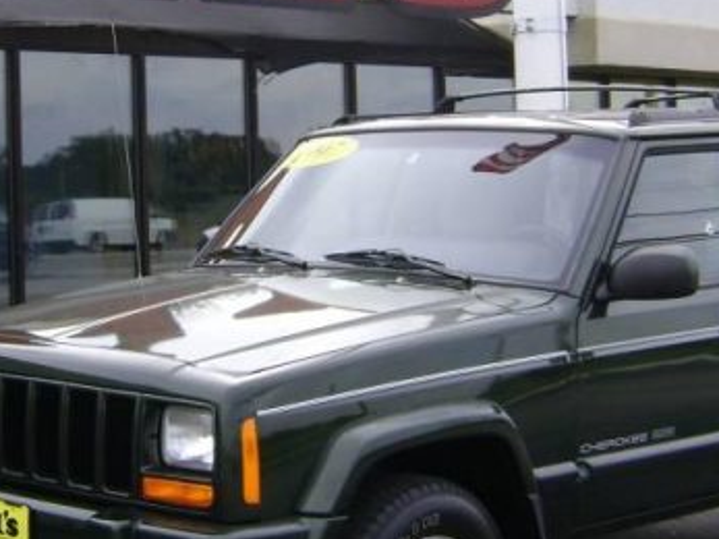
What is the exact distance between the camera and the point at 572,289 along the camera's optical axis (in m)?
5.20

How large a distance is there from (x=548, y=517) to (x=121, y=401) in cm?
145

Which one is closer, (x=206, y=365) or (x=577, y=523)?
(x=206, y=365)

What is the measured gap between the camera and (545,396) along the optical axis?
16.4 ft

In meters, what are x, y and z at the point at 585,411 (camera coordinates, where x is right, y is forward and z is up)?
(0.72, 5.15, -0.45)

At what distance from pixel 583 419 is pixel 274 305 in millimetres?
1057

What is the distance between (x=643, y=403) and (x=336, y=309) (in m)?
1.18

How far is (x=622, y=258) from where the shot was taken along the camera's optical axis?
5.19 meters

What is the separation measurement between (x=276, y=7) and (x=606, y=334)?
378 inches

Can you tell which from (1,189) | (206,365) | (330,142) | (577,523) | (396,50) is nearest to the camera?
(206,365)

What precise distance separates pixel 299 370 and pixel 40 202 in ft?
31.2

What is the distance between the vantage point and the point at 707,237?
584 cm

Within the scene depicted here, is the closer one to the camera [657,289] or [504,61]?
[657,289]

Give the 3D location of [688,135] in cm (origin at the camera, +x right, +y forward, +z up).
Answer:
(119, 584, 49)

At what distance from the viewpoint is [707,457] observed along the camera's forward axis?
5.63 metres

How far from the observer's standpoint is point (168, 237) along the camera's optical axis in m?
14.3

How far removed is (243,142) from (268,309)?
999 cm

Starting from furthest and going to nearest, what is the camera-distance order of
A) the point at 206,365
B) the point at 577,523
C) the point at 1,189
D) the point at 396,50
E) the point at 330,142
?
1. the point at 396,50
2. the point at 1,189
3. the point at 330,142
4. the point at 577,523
5. the point at 206,365

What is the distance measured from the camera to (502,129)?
5739 mm

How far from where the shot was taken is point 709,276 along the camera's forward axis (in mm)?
5817

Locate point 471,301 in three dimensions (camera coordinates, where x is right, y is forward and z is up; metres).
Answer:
(0.35, 5.05, -0.10)

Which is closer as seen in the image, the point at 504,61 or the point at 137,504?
the point at 137,504

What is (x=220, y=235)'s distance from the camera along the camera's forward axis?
6.10 metres
